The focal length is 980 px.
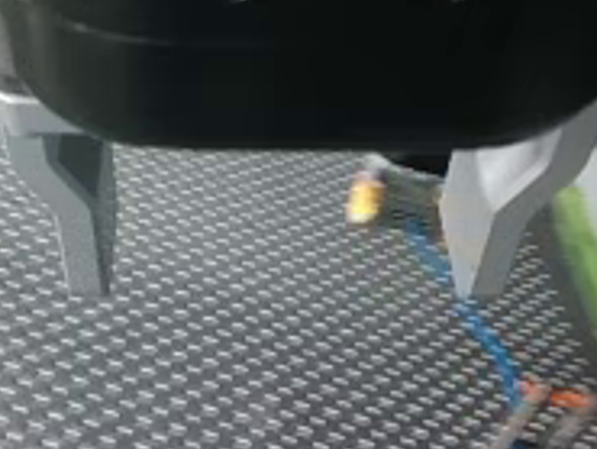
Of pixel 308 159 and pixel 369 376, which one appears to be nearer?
pixel 369 376

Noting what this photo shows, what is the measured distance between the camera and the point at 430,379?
0.68 m

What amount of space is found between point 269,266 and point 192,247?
5.9cm

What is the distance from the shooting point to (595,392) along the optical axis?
0.73m

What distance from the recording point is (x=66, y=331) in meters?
0.60

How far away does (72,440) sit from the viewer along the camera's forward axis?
0.53 m

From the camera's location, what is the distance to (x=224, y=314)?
0.66 metres

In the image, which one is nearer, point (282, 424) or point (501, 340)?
point (282, 424)

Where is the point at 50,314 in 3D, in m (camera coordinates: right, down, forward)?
(-0.155, 0.057, 0.603)

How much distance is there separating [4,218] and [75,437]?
7.55 inches

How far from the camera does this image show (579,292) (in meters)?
0.84

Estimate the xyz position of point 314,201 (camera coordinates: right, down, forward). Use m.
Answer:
(0.013, -0.019, 0.814)

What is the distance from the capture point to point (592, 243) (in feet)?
3.01

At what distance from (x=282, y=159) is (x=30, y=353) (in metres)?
0.34

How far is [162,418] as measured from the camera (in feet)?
1.87

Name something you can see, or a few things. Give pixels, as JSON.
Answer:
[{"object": "cable", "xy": [469, 324]}]

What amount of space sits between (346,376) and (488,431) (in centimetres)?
9.9
